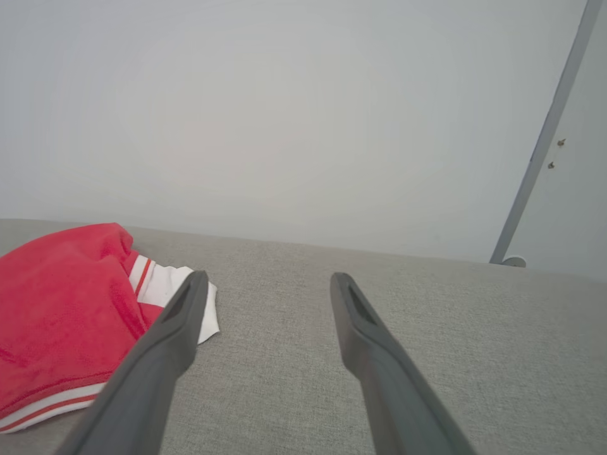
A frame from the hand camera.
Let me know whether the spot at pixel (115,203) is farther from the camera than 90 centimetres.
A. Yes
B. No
B
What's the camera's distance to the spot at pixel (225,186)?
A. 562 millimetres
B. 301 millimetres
A
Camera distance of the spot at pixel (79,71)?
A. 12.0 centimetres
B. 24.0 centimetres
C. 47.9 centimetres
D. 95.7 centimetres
C
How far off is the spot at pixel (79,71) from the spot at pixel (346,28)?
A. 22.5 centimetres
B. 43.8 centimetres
B
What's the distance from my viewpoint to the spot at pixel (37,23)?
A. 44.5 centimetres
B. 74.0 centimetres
A
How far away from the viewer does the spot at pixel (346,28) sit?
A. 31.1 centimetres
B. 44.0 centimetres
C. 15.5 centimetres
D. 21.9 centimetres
B
